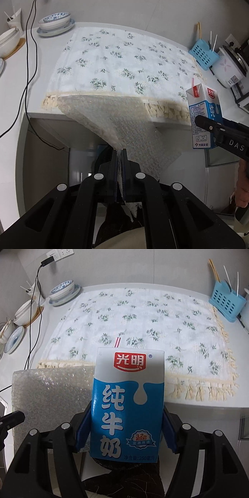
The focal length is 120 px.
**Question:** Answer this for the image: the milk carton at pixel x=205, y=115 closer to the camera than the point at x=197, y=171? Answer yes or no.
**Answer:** Yes

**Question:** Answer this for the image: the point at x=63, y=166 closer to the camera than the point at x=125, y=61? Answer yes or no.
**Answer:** No

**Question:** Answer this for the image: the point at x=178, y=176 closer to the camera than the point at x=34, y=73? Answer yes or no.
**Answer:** No

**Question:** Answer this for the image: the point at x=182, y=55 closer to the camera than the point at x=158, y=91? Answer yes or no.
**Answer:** No

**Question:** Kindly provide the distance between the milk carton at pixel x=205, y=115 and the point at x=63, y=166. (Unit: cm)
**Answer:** 84.5cm

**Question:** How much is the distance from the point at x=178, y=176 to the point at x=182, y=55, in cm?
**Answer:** 120.0cm

